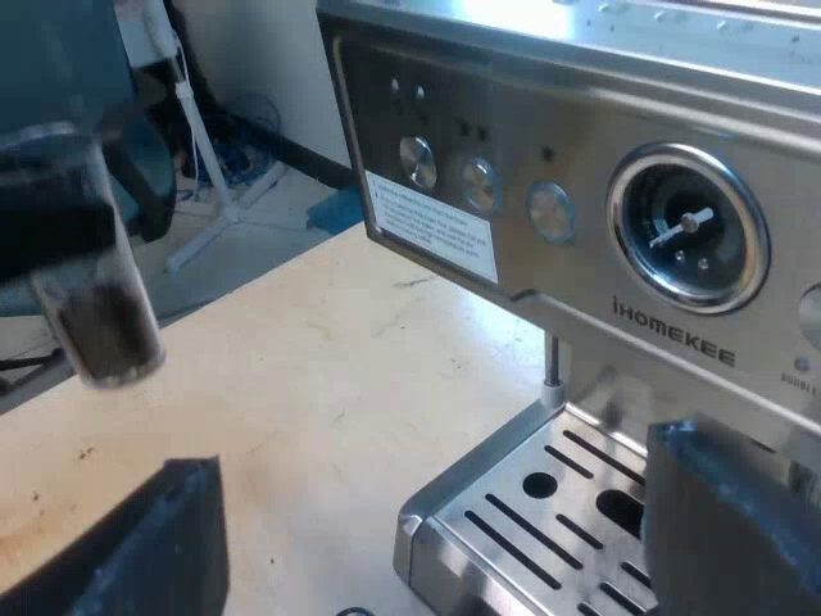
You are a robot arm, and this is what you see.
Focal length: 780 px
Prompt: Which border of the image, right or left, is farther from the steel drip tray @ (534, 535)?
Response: left

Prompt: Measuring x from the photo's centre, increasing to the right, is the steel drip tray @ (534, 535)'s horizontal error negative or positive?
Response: positive

